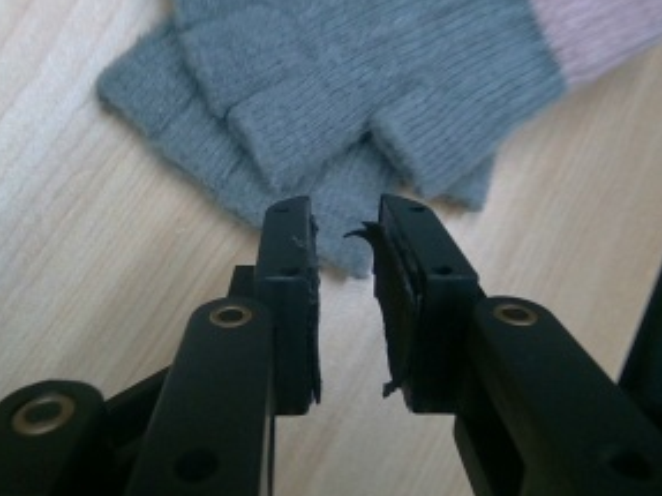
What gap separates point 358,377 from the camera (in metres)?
0.151

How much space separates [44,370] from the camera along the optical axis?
127mm

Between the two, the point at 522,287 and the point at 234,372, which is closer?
the point at 234,372

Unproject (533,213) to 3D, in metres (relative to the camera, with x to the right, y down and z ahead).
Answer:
(0.071, -0.012, 0.178)

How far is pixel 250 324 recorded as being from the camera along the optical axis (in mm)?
74

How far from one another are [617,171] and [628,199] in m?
0.011

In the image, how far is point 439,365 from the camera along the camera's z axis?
0.085m

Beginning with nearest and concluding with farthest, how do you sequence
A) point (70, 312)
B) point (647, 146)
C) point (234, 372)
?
point (234, 372) → point (70, 312) → point (647, 146)

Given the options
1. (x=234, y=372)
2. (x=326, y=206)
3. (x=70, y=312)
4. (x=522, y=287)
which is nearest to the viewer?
(x=234, y=372)

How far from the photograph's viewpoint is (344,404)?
14.9cm

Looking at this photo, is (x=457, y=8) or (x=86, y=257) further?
(x=457, y=8)

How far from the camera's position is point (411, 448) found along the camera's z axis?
15.3 cm

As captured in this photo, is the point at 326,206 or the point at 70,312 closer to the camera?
the point at 70,312

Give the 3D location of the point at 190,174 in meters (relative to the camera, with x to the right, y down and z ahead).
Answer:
(-0.041, -0.021, 0.144)

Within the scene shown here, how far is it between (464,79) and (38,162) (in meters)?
0.125

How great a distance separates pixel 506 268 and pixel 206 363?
0.130 m

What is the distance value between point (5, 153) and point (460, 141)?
0.420 feet

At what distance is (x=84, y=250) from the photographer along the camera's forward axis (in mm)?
133

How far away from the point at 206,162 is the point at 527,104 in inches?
3.89

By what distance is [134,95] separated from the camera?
138 mm

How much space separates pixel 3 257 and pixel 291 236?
8.6cm

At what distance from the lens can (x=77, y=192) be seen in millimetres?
135

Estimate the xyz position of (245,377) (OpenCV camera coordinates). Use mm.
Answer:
(-11, 16, 63)
